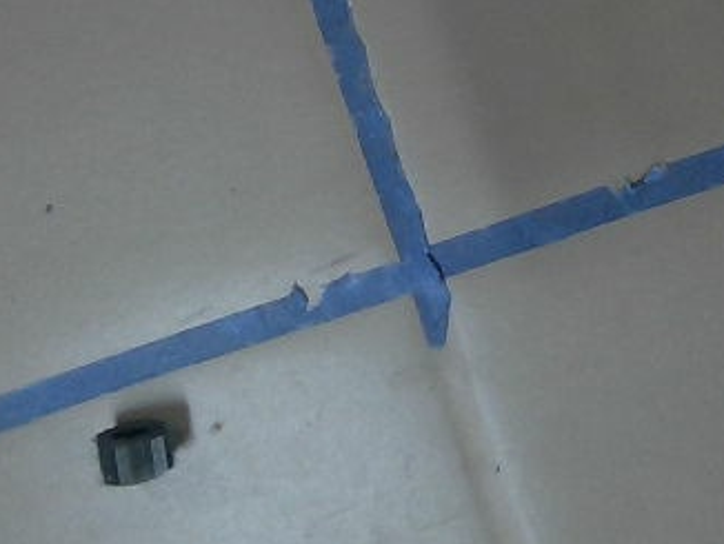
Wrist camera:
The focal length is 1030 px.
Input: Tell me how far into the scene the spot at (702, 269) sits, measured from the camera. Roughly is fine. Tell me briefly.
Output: Roughly 275 mm from the viewpoint.
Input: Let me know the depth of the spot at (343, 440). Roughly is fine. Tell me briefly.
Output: Approximately 293 mm.
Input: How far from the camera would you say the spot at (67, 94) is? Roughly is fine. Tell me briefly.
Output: It's roughly 283 mm from the lens.
